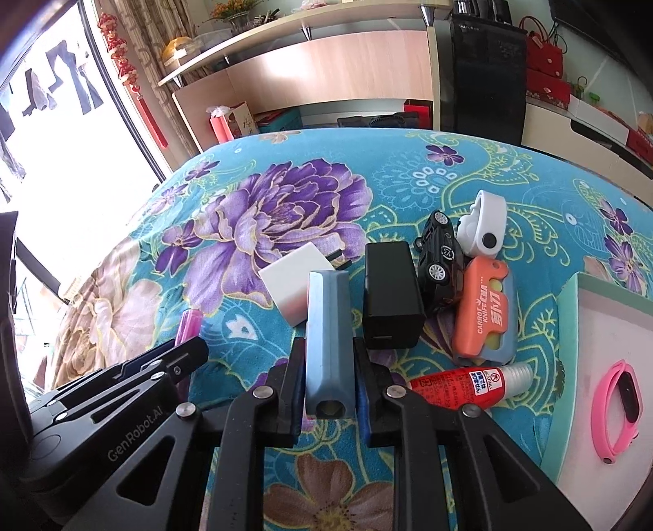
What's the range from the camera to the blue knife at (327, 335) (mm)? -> 98 millimeters from the camera.
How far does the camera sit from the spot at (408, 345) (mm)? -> 132 millimeters, roughly.
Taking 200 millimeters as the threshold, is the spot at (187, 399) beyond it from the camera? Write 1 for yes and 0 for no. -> 0
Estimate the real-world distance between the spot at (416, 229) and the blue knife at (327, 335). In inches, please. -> 5.1 inches or so.
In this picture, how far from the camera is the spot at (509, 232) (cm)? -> Maybe 16.9 centimeters.
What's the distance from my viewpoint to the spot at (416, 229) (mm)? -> Somewhere near 188 millimeters.
